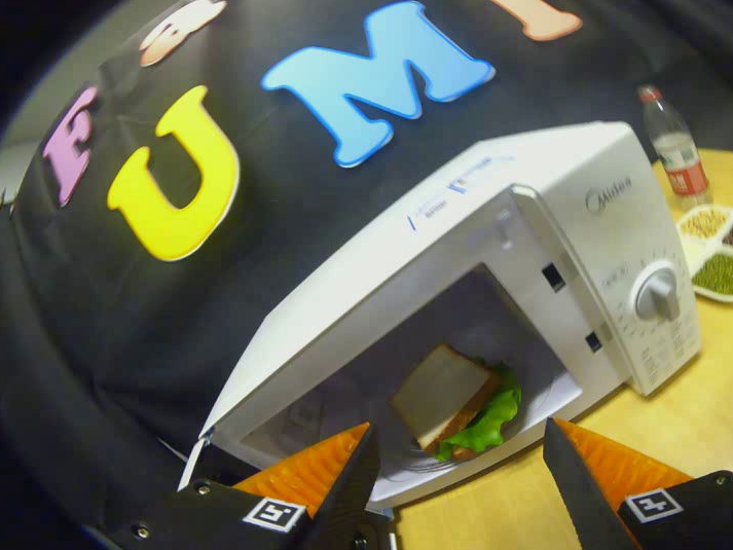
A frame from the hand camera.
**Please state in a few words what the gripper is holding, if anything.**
Nothing; the gripper is empty.

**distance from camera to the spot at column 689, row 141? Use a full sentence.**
Seen from the camera, the spot at column 689, row 141 lies at a depth of 22.8 centimetres.

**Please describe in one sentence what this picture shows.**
An open white microwave containing a sandwich with lettuce stands on a light wooden surface before a black backdrop with colourful letters, with a bottle and a divided dish nearby and two gripper fingers in the foreground.

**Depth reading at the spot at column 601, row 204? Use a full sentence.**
The range from the camera to the spot at column 601, row 204 is 13.2 centimetres.

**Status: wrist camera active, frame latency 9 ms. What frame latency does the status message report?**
The reported frame latency is 9 ms.

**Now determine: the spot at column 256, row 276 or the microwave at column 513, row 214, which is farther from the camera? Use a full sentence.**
Between the spot at column 256, row 276 and the microwave at column 513, row 214, the one lying at greater depth is the spot at column 256, row 276.

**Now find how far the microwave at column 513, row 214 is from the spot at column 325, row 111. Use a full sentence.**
The real-world distance between the spot at column 325, row 111 and the microwave at column 513, row 214 is approximately 49.4 centimetres.

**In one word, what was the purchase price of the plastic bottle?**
Unknown

